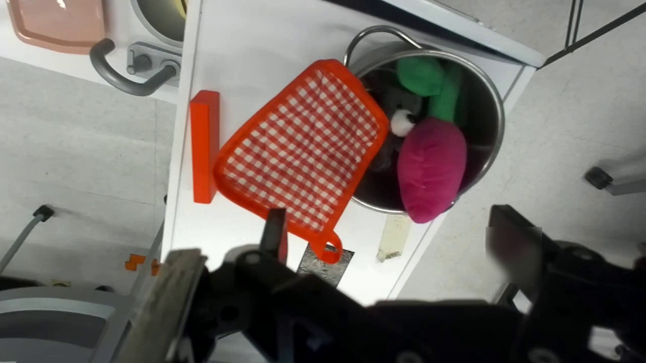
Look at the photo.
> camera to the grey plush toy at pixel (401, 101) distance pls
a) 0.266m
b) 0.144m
a)
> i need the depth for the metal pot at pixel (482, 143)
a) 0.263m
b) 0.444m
a)
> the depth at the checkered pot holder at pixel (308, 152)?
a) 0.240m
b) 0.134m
a)
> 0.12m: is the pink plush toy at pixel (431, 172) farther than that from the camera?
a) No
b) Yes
b)
